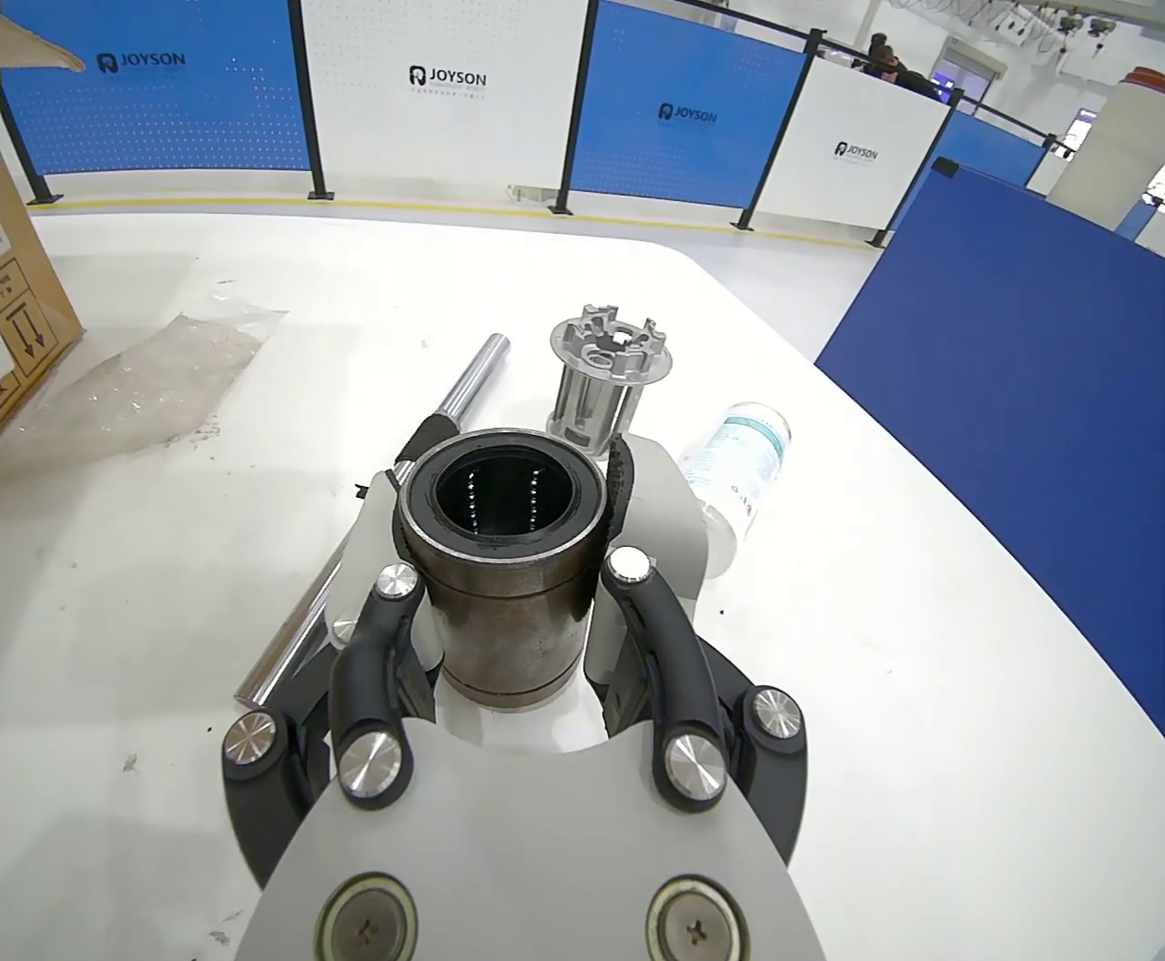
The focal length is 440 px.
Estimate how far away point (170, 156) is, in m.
2.025
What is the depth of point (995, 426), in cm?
41.9
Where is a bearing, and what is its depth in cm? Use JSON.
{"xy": [505, 582], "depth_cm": 9.0}
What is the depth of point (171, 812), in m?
0.104
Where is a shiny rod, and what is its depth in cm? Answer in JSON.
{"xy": [464, 383], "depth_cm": 24.0}
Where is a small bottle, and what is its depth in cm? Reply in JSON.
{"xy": [737, 464], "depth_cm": 17.5}
